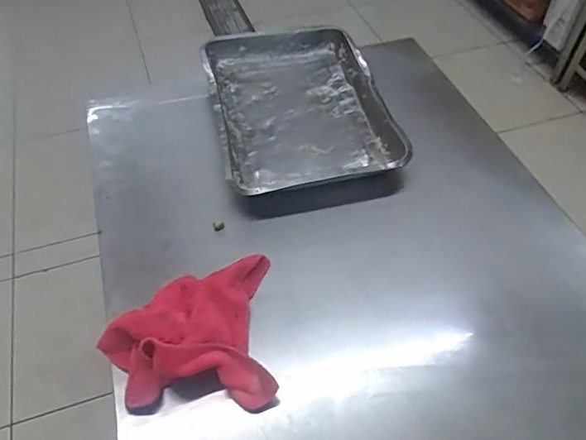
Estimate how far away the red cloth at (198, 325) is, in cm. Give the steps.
Edge pixels: (266, 257), (130, 413)
True span ≈ 24.4 cm
Apparent span = sqrt((266 - 130)^2 + (413 - 257)^2) = 207 px
Focal length ≈ 490 px
Distance from the camera = focal length * true span / apparent span = 490 * 24.4 / 207 = 57.8 cm
